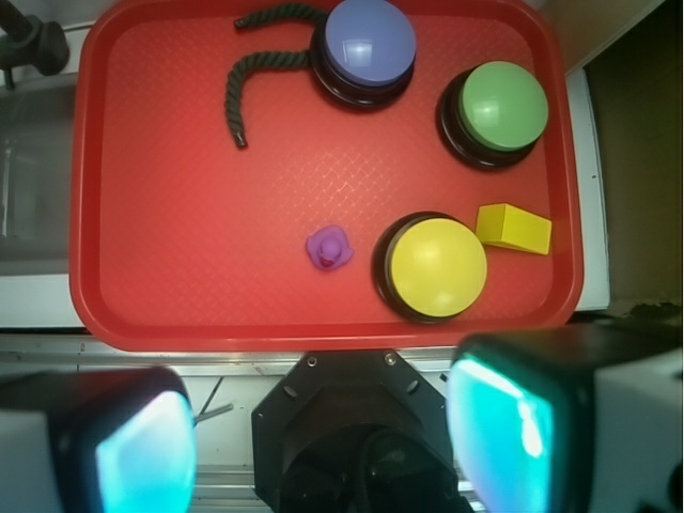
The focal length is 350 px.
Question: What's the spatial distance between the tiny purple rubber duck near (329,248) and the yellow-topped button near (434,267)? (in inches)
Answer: 2.9 in

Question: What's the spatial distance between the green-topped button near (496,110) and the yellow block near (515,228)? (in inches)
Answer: 3.6 in

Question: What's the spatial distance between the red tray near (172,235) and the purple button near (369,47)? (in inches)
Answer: 8.3 in

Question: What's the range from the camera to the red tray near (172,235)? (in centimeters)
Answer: 28.0 cm

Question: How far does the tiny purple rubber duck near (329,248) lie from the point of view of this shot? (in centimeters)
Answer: 25.5 cm

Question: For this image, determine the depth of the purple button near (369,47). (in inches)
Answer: 10.1 in

